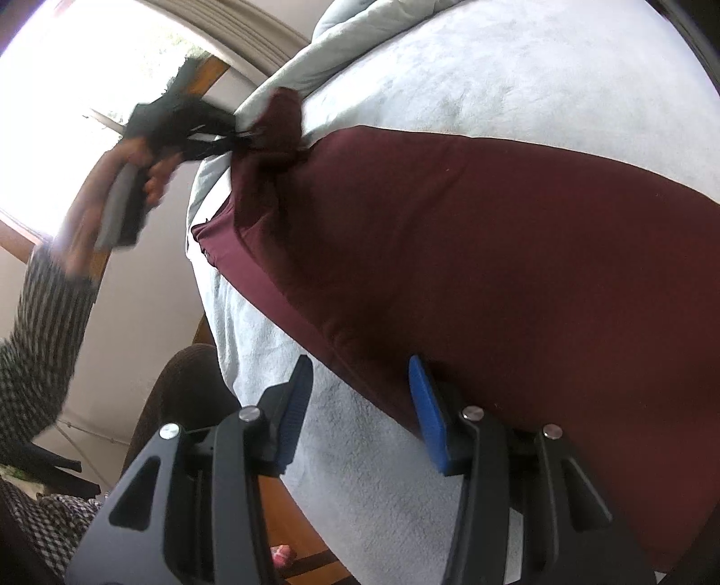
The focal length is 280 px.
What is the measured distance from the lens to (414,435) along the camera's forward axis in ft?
0.412

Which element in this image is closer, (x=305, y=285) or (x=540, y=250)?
(x=540, y=250)

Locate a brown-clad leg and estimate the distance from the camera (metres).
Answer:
(180,387), 0.262 metres

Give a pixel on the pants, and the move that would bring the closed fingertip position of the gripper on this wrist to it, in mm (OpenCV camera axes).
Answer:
[495,234], offset (73, -70, 5)

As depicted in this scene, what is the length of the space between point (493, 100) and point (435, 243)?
0.168 m

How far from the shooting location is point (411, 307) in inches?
6.05

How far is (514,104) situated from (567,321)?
0.629ft

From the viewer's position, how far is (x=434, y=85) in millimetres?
253

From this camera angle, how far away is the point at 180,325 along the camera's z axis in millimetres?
1358

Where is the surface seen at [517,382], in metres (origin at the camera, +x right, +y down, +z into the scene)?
(0.071, 0.039, 0.105)

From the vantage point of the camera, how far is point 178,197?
1.088 meters

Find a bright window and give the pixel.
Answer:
[68,68]

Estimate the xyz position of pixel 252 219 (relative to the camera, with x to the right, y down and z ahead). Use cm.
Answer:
(-11.8, -8.3, 27.9)

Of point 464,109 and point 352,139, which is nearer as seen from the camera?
point 464,109

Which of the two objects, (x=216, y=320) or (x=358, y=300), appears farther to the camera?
(x=216, y=320)

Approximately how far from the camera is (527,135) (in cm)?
14.8

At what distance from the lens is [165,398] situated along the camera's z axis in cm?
25.0

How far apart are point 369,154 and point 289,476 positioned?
0.912 ft

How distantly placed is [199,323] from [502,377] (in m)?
1.648

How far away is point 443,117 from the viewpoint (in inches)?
8.49
